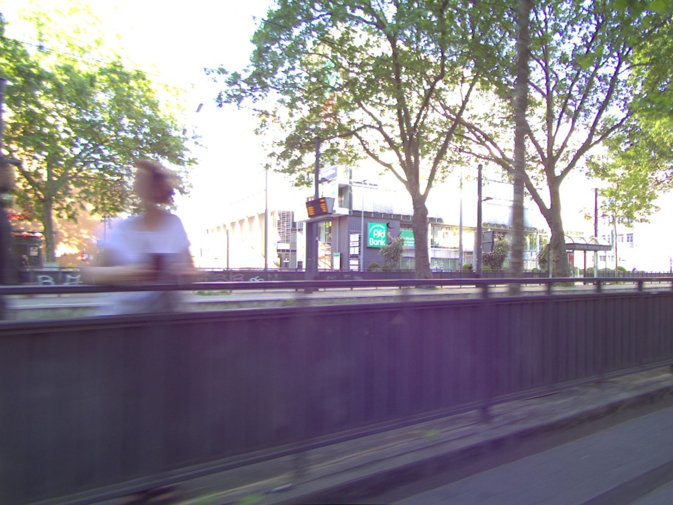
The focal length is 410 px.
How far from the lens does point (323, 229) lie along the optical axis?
49778 millimetres

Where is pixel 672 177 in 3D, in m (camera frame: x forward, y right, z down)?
(35.18, 28.98, -6.17)

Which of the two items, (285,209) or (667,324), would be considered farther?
(285,209)

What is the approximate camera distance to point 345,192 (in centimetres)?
4627

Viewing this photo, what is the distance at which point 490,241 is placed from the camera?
4180 cm

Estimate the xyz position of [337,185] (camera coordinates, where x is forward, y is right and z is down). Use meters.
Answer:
(46.77, 0.20, -7.21)

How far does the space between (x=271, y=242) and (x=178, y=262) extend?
216 ft

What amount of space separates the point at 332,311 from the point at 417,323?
286 cm

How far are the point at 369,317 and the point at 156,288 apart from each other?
27.4 feet

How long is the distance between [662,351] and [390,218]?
44296 mm

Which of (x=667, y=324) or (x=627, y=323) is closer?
(x=627, y=323)

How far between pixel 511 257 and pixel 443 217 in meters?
49.7

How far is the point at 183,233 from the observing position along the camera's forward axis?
1990 mm

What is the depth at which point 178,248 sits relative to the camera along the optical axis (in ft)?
6.52

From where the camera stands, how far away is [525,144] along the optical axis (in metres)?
3.87

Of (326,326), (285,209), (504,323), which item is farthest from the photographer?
(285,209)

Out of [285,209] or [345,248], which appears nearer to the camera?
[345,248]

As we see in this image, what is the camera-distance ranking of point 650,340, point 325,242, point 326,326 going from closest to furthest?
point 650,340 → point 326,326 → point 325,242

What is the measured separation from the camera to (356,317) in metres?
9.69

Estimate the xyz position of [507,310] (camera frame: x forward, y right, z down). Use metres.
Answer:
(3.03, 1.26, 0.41)

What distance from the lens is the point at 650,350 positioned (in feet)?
13.2

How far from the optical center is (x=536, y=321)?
3193 millimetres

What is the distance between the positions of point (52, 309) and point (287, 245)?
57753mm
